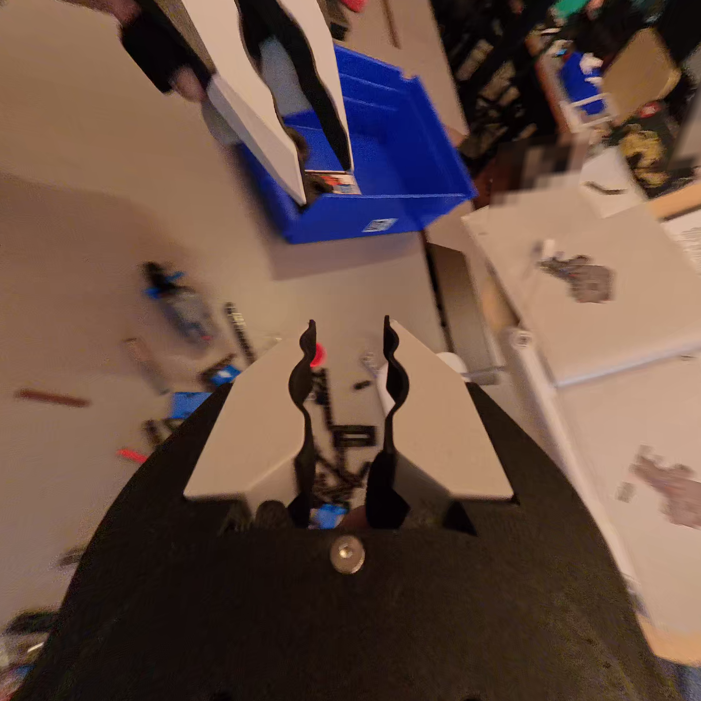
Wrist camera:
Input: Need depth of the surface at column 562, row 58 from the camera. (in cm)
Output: About 176.0cm.
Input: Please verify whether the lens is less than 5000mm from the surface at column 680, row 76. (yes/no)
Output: Yes.
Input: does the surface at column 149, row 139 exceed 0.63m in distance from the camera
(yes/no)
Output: No.
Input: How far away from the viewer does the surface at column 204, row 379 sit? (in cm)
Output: About 27.4cm.
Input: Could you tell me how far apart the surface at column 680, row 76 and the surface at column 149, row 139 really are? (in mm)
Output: About 3636mm.
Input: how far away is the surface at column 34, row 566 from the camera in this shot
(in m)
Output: About 0.197m.
